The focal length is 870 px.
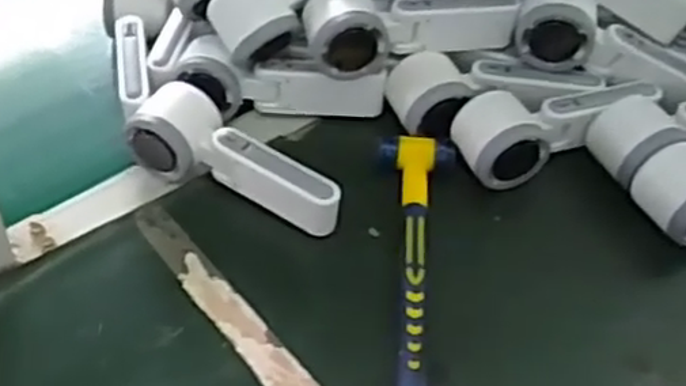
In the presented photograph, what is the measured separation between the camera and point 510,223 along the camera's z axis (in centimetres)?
65.7

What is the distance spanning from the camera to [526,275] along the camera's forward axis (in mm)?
645

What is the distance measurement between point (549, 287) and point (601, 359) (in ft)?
0.203

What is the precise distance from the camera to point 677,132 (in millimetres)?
649

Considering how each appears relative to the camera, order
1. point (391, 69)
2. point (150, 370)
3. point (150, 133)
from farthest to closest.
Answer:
point (391, 69)
point (150, 133)
point (150, 370)

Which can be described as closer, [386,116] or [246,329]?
[246,329]

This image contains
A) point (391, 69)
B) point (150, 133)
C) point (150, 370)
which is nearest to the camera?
point (150, 370)

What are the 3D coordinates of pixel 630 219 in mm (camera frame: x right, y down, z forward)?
(209, 19, 657)

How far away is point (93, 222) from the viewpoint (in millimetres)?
621

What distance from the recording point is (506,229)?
0.655 metres

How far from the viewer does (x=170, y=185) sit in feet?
2.123

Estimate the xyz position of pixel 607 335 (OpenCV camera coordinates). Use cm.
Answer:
(17.7, 9.5, 60.6)

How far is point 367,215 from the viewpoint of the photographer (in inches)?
25.23

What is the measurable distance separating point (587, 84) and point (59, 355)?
439 mm

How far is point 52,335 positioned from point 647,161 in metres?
0.426

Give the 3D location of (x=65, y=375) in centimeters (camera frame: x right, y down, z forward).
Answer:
(-17.1, 11.3, 52.9)

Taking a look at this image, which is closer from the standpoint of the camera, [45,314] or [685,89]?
[45,314]

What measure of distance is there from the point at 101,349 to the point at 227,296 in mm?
91

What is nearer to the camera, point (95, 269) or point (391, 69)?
point (95, 269)

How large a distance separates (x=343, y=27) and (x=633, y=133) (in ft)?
0.736

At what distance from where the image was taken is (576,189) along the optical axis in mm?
680

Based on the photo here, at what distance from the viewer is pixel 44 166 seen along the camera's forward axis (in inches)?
26.47

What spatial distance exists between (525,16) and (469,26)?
4.2 centimetres
